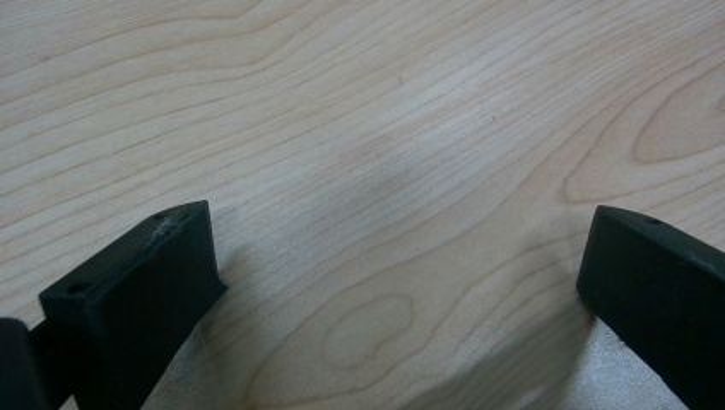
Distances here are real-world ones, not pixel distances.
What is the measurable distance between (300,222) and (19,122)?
9.7 centimetres

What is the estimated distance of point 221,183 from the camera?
0.353ft

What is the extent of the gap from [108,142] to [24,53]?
2.10 inches

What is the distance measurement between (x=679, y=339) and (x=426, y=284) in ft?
0.164

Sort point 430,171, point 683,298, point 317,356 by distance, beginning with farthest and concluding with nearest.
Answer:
1. point 430,171
2. point 317,356
3. point 683,298

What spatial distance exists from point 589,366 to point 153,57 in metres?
0.160

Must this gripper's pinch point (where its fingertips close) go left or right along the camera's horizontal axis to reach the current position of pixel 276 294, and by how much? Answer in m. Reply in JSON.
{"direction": "left", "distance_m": 0.032}

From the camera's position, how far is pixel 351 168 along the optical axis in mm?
110

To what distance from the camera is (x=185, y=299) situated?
2.84 inches

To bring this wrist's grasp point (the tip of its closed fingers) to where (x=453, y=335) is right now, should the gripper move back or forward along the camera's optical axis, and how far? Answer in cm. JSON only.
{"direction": "back", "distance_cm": 2.3}

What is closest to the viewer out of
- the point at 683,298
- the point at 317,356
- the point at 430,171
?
the point at 683,298

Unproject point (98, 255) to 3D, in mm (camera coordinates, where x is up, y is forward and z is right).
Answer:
(-8, 62, -44)

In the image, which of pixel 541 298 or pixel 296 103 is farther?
pixel 296 103

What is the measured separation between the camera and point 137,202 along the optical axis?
0.105 meters

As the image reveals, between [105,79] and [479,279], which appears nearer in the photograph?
[479,279]

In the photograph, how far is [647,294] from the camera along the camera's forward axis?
2.67 inches

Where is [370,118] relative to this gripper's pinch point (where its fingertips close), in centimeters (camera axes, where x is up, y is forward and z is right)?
(3.5, 0.3, -0.7)

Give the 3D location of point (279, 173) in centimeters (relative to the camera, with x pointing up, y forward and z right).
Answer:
(0.9, 10.9, -2.4)

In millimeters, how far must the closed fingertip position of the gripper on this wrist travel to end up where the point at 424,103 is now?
42

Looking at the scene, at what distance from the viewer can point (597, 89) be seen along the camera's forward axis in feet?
0.403

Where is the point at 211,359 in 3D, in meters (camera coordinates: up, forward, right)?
(-0.037, 0.088, -0.036)

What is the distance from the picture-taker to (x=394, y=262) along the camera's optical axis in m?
0.098

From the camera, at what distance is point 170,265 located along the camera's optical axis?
0.222 ft

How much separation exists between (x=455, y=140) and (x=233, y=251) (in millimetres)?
72

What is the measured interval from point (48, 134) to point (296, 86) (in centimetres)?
7.8

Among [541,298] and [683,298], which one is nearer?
[683,298]

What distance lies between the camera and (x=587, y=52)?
130 mm
